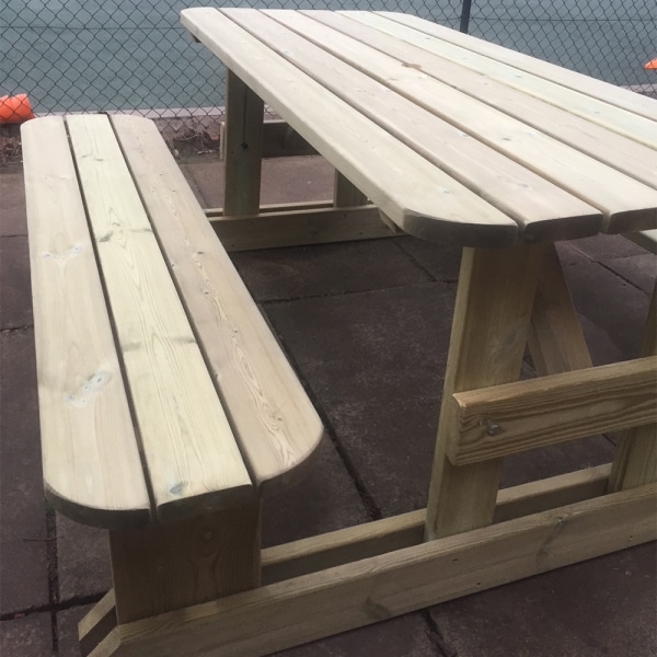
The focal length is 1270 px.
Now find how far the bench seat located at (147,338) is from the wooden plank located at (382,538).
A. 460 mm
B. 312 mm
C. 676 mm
C
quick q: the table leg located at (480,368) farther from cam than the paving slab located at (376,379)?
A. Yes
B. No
B
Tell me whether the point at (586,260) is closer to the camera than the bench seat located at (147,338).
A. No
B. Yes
A
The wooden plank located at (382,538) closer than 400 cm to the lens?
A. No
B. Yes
B
